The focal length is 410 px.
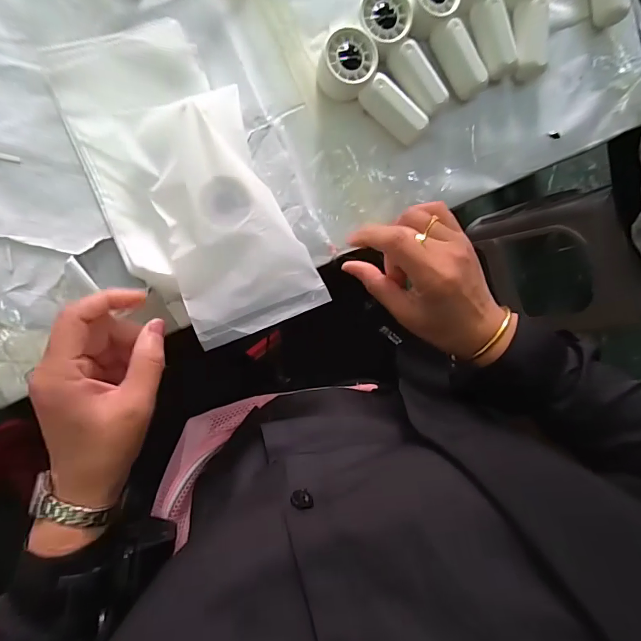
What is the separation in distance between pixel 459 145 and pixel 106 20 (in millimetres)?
322

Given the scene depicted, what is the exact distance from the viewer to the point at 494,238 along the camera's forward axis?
1.106m

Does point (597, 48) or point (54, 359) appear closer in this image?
point (54, 359)

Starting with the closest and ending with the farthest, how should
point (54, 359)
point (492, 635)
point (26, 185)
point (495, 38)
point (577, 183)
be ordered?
1. point (492, 635)
2. point (54, 359)
3. point (26, 185)
4. point (495, 38)
5. point (577, 183)

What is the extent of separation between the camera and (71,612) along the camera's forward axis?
0.271m

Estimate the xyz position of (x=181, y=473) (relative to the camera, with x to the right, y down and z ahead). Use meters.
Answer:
(-0.134, 0.148, 0.396)

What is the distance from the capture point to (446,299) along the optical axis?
315 mm

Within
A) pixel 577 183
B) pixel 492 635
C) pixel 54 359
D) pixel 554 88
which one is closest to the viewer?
pixel 492 635

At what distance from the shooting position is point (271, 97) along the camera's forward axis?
364mm

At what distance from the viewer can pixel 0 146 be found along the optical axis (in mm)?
327

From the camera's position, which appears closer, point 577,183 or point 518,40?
point 518,40

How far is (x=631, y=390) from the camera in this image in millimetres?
315

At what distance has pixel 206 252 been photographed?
317 mm

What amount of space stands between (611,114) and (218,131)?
39.7cm

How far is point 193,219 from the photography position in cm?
31.7

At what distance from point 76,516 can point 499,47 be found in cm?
50.4

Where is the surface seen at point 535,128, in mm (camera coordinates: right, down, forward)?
(210, -187, 402)

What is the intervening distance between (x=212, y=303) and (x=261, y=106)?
18.2cm

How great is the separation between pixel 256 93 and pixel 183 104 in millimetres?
69

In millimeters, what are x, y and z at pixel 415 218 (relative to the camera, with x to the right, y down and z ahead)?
(76, -82, 329)

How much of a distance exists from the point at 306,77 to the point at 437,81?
115mm

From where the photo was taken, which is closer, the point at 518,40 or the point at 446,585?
the point at 446,585

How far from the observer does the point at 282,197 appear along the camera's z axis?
0.363 meters
